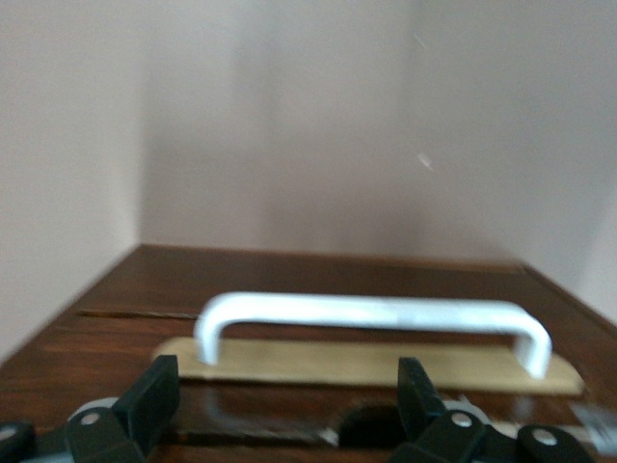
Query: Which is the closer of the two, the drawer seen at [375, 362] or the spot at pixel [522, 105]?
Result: the drawer seen at [375, 362]
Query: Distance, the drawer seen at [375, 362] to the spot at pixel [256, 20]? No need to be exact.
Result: 241 millimeters
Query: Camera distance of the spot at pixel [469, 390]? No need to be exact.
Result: 173 millimeters
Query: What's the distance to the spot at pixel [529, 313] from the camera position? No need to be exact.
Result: 248 millimeters
